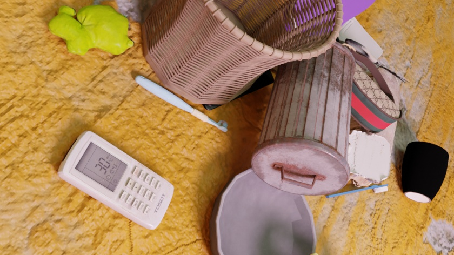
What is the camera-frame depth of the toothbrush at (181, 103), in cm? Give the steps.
Opposite edges: (135, 78), (227, 129)
Real size parallel to the image plane ~ 14.7 cm
Size in pixels = sqrt((227 - 135)**2 + (129 - 78)**2) = 105 px
Focal length ~ 500 px
Depth = focal length * real size / size in pixels = 500 * 14.7 / 105 = 70.0 cm
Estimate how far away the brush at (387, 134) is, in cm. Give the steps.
Opposite edges: (381, 67), (361, 187)
Real size parallel to the image plane ~ 23.2 cm
Size in pixels = sqrt((381 - 361)**2 + (187 - 67)**2) = 122 px
Depth = focal length * real size / size in pixels = 500 * 23.2 / 122 = 95.1 cm
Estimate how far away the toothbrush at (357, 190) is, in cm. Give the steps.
Opposite edges: (325, 196), (387, 189)
Real size parallel to the image plane ~ 10.9 cm
Size in pixels = sqrt((387 - 325)**2 + (196 - 189)**2) = 62 px
Depth = focal length * real size / size in pixels = 500 * 10.9 / 62 = 87.9 cm
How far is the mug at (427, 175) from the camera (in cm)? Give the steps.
Opposite edges: (424, 141), (424, 202)
Real size parallel to the image plane ~ 12.2 cm
Size in pixels = 202 - 141 = 61 px
Depth = focal length * real size / size in pixels = 500 * 12.2 / 61 = 100.0 cm
